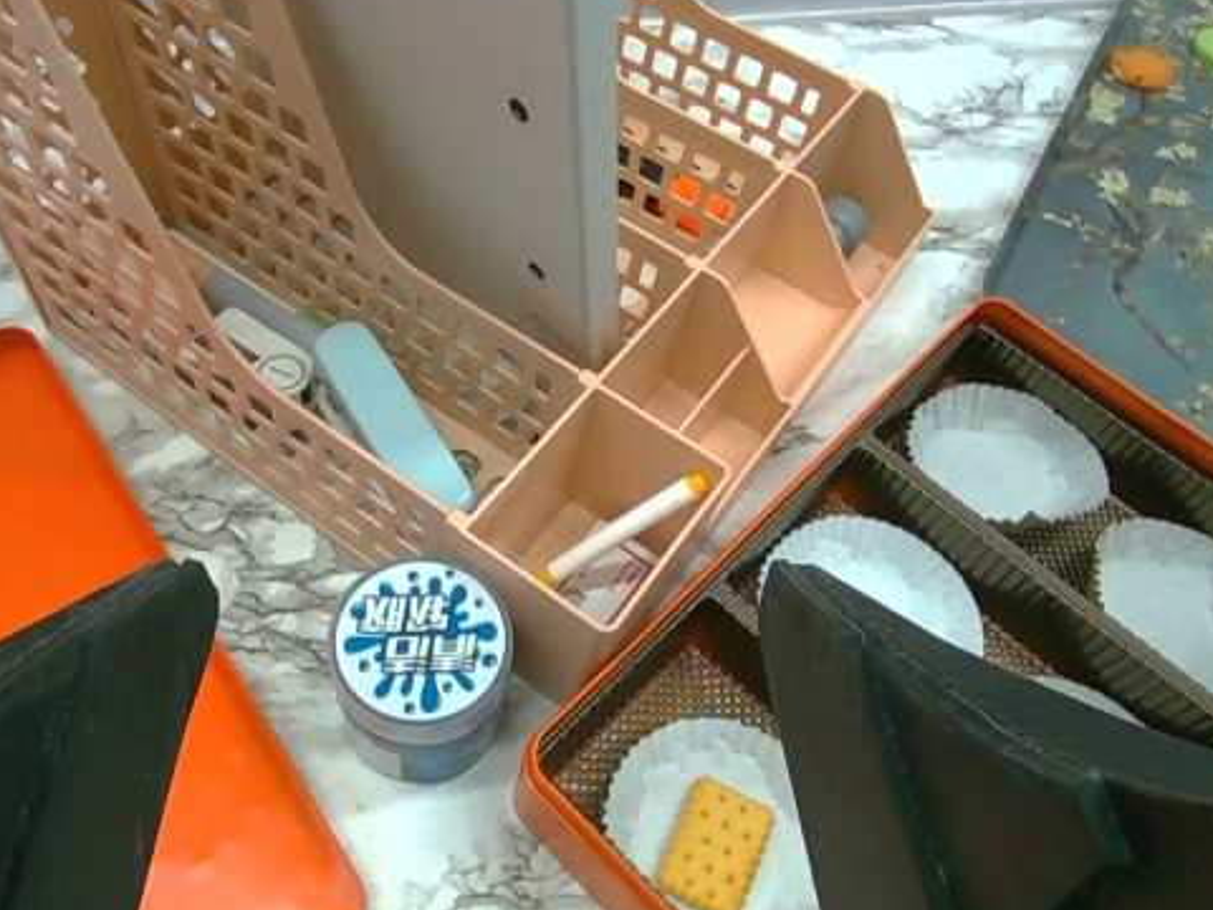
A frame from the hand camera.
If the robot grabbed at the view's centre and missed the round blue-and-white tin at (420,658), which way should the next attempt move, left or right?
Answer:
left
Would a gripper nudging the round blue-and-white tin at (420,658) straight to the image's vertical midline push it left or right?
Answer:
right
